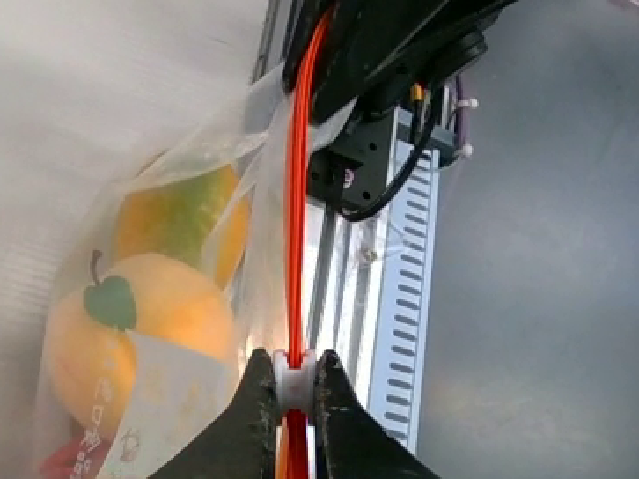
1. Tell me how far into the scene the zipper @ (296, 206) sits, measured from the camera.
15.4cm
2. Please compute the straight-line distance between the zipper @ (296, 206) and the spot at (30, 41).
32.7cm
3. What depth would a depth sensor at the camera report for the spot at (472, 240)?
51.9cm
